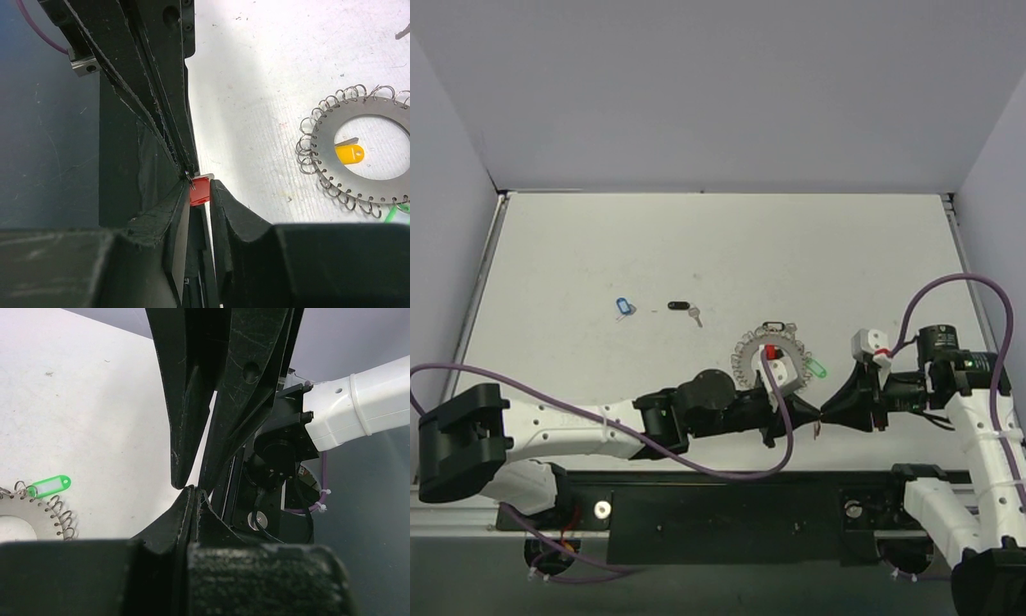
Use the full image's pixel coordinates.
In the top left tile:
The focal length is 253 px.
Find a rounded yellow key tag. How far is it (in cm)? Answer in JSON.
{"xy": [350, 154], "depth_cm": 30.3}
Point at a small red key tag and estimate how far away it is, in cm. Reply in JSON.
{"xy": [200, 191], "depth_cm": 14.7}
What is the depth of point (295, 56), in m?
0.38
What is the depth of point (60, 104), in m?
0.47
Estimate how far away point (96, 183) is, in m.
0.38
